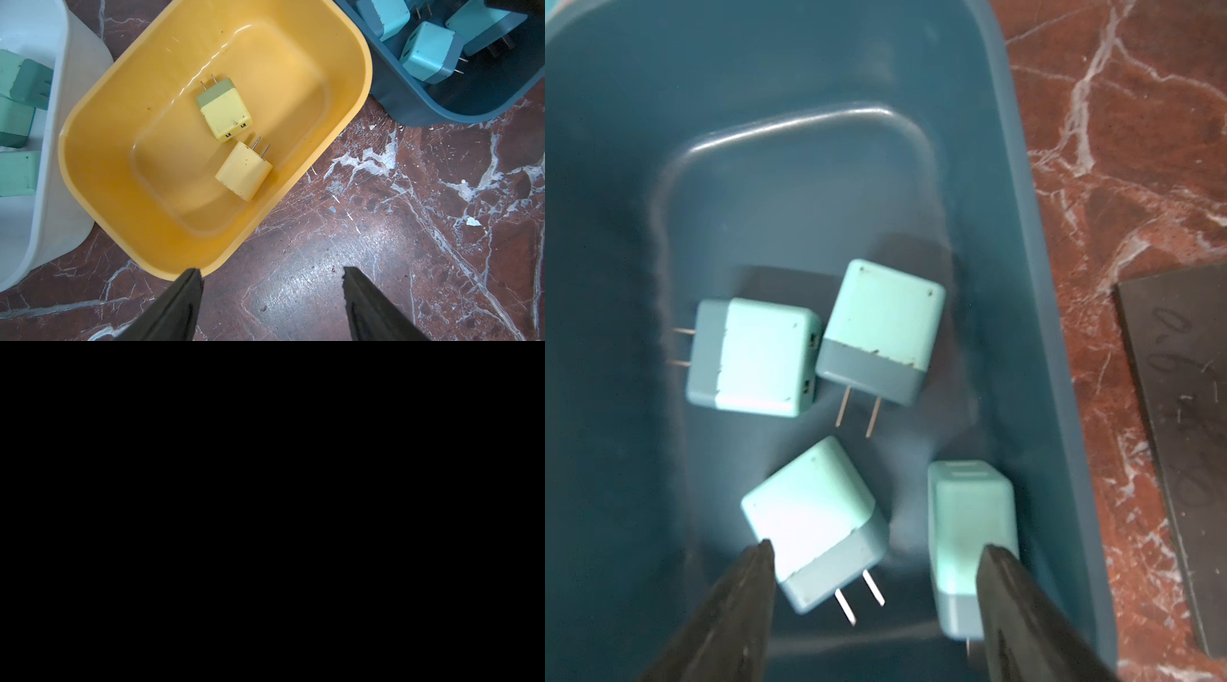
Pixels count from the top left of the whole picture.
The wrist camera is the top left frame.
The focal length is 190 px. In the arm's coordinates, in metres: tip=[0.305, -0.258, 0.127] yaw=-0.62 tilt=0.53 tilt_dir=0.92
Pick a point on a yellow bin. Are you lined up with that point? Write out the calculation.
Yellow bin: at (117, 118)
Where the gripper would land: (269, 225)
Error right in the picture ≈ -0.141 m
Error up in the picture ≈ 0.101 m
Picture right, in the arm's axes = (cos(yaw), sin(yaw)) = (cos(-0.62), sin(-0.62)) = (0.814, -0.581)
Picture up, in the arm's axes = (-sin(yaw), cos(yaw)) = (0.581, 0.814)
Move = error right · picture right + error up · picture up = -0.141 · (0.814, -0.581) + 0.101 · (0.581, 0.814) = (-0.056, 0.164) m
Goal = tip + move = (0.305, -0.258) + (-0.056, 0.164) = (0.249, -0.094) m
Length of the move = √((-0.056)² + 0.164²) = 0.173 m
Lined up (within 0.02 m)? 0.173 ≥ 0.02, so no
